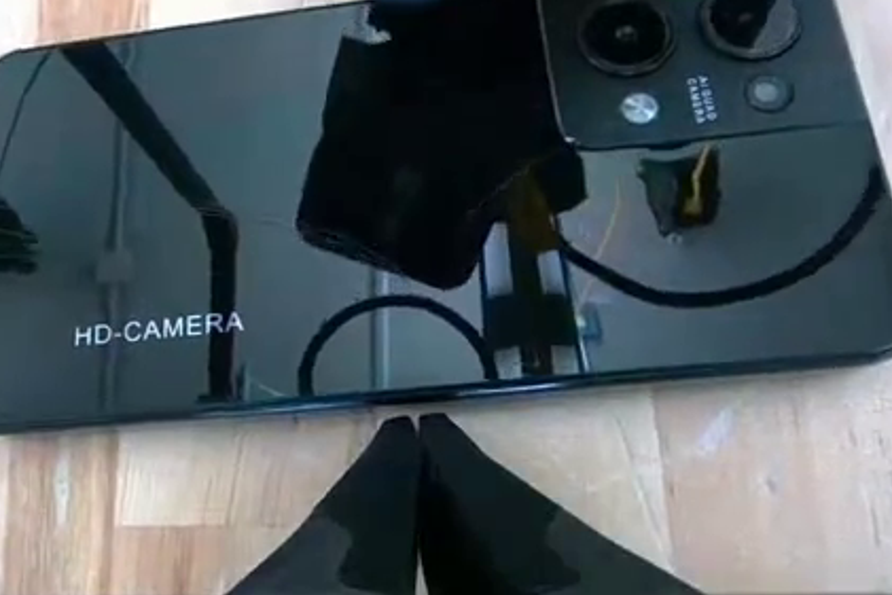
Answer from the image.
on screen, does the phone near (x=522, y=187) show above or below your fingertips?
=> above
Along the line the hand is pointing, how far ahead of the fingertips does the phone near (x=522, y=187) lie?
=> approx. 1.1 in
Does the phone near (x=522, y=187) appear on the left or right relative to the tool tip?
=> right
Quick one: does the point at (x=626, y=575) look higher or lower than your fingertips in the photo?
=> lower
